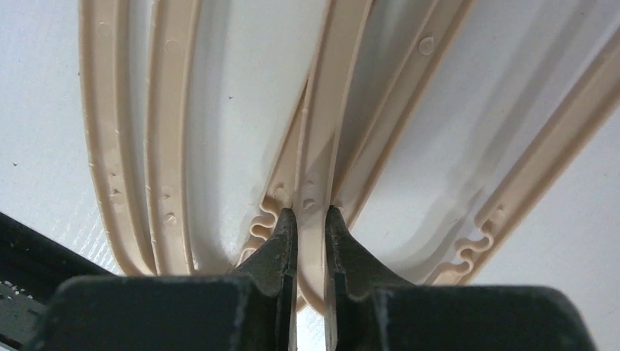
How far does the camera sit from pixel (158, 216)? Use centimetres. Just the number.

16.3

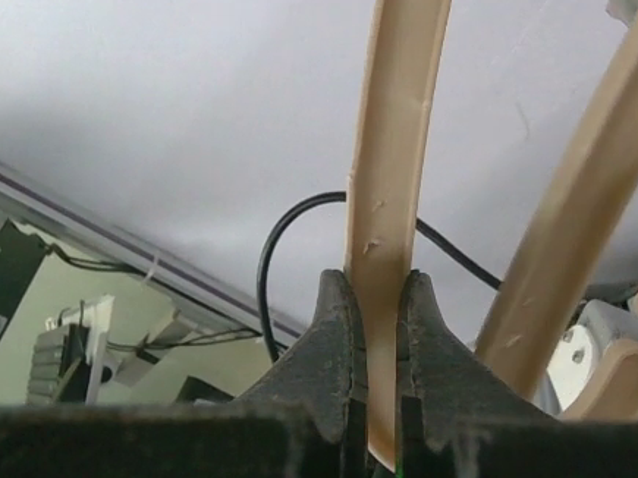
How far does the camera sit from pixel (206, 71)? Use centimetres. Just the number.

56.7

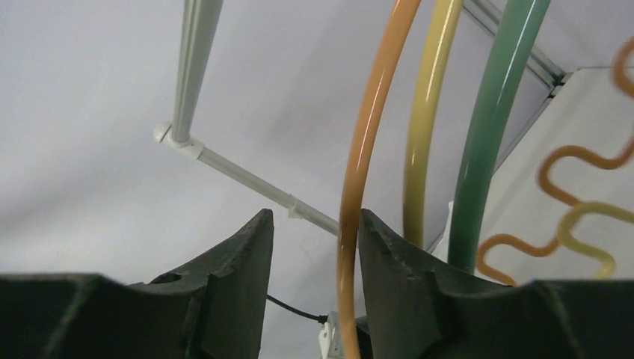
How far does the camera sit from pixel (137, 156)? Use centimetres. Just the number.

62.5

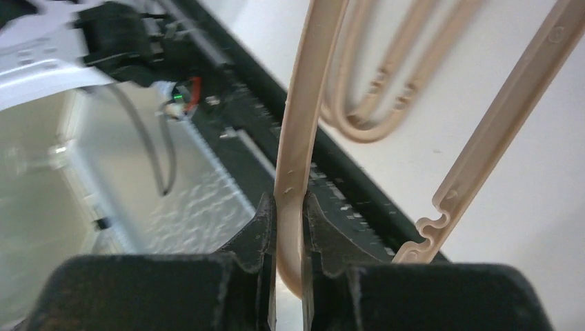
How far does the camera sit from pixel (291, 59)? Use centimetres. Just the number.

36.9

